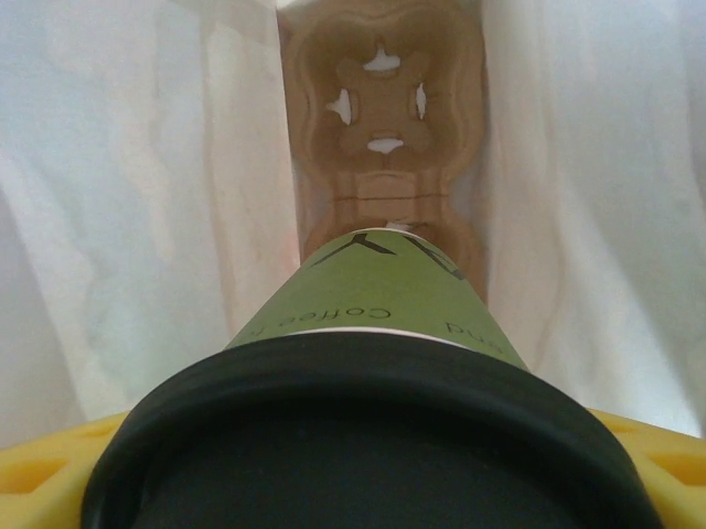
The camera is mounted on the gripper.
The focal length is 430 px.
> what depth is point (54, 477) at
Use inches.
2.6 inches
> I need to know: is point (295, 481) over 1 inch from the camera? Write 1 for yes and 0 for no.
1
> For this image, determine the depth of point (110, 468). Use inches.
2.7 inches
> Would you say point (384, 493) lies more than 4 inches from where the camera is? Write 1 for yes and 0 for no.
0
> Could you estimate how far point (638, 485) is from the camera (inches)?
2.4 inches
